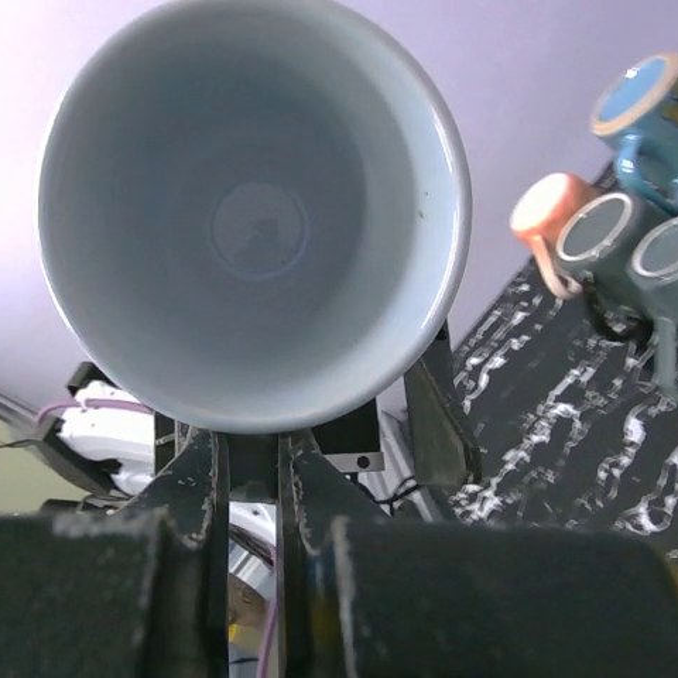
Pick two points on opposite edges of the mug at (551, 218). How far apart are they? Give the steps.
Actual size ≈ 10.8 cm
Edge pixels: (541, 275), (560, 173)
Size in pixels = √((560 − 541)² + (275 − 173)²) = 104 px
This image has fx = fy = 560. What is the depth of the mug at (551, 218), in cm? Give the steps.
Depth = focal length × actual size / size in pixels = 560 × 10.8 / 104 = 58.2 cm
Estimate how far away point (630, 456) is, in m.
0.43
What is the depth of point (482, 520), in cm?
53.5
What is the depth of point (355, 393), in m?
0.11
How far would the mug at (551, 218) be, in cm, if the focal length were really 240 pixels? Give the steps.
Depth = focal length × actual size / size in pixels = 240 × 10.8 / 104 = 24.9 cm
